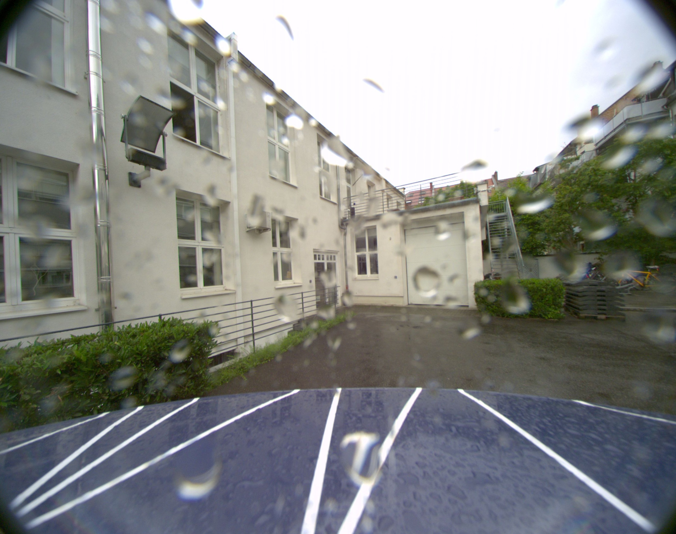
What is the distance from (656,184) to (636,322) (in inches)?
356

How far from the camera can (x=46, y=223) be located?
5.52 meters

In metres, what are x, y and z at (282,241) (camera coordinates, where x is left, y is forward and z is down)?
(2.37, 9.92, -1.18)

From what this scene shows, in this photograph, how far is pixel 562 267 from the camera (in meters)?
15.8

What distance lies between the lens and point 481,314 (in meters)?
6.94

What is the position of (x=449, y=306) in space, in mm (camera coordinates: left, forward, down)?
(-4501, 9730, 1498)

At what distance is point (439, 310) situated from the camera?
9568 mm

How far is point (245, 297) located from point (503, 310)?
716cm

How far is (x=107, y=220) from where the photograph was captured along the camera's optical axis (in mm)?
4266

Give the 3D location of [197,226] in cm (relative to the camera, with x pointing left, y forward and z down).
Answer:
(360, 602, -109)

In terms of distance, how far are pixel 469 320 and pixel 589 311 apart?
10.7ft

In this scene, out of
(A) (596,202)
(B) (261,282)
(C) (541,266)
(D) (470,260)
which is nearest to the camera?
(B) (261,282)

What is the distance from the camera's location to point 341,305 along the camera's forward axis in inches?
446

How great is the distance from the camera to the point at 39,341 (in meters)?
3.55

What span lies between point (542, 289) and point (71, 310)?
1012 cm

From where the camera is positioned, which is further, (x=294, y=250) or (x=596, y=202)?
(x=596, y=202)

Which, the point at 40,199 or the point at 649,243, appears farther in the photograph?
the point at 649,243

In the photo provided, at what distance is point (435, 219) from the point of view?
9366 mm

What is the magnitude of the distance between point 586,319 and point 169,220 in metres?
10.2

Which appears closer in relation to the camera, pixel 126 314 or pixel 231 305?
pixel 126 314

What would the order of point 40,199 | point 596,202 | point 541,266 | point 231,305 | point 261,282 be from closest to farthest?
1. point 40,199
2. point 231,305
3. point 261,282
4. point 596,202
5. point 541,266

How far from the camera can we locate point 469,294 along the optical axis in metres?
9.40

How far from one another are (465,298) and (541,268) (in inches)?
449
